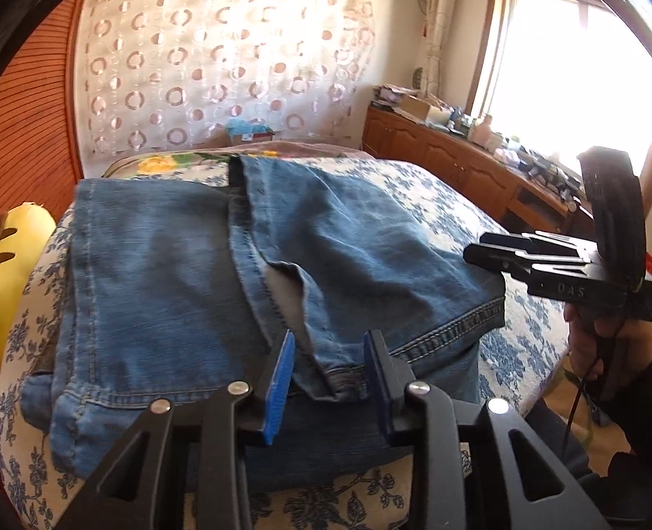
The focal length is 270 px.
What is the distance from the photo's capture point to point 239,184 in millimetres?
217

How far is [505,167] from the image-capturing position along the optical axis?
1.12 meters

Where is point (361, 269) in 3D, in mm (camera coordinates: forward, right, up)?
(167, 22, -3)

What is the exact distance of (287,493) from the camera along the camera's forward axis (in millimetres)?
101

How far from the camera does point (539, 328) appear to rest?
22.0 centimetres

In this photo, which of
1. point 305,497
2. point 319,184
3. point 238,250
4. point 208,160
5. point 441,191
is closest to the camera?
point 305,497

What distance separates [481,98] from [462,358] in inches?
87.22

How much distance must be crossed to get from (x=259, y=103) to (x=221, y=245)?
202.4cm

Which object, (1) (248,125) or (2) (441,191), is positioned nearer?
(2) (441,191)

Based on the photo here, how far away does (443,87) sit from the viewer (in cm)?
170.1

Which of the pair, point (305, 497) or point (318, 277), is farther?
point (318, 277)

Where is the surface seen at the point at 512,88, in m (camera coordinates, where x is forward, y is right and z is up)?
(1.275, 1.369, 1.323)

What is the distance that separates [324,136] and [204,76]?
111.7cm

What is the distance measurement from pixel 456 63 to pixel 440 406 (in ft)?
7.95

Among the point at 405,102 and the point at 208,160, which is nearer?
the point at 208,160

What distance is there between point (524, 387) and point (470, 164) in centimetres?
150.1

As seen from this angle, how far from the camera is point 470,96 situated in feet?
4.99

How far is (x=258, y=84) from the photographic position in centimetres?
162.8

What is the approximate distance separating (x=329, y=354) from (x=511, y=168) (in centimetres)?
154.2

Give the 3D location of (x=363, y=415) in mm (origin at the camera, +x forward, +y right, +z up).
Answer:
(115, 18, -73)

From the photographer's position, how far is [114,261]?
0.14 metres

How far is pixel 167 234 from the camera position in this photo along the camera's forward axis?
0.17m

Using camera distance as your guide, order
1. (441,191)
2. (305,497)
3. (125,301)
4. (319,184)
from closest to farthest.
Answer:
(305,497) < (125,301) < (319,184) < (441,191)
